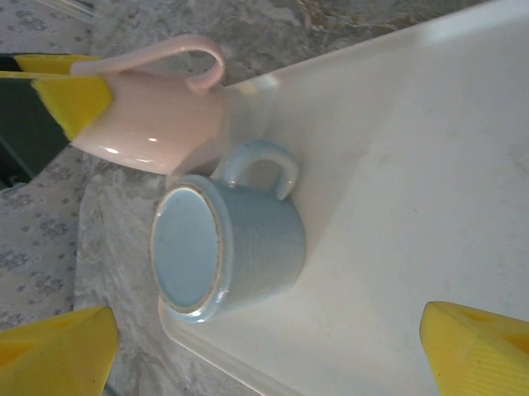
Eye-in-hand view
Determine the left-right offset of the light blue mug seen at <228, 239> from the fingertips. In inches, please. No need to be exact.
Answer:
left by 1 inch
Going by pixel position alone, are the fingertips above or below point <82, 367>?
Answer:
above
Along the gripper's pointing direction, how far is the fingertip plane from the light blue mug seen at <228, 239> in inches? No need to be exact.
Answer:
approximately 4 inches
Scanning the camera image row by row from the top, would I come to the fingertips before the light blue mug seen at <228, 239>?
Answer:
no
